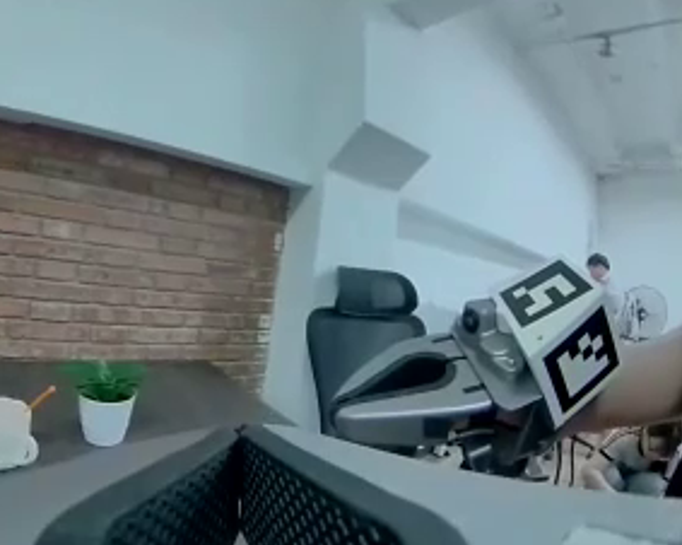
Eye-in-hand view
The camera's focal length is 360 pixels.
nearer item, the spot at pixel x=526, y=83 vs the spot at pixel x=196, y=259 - The spot at pixel x=196, y=259
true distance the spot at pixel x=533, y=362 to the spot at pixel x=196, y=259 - 1.08 m
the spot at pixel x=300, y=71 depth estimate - 1.20 m
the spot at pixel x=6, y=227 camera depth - 0.69 m
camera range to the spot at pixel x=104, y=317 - 0.92 m
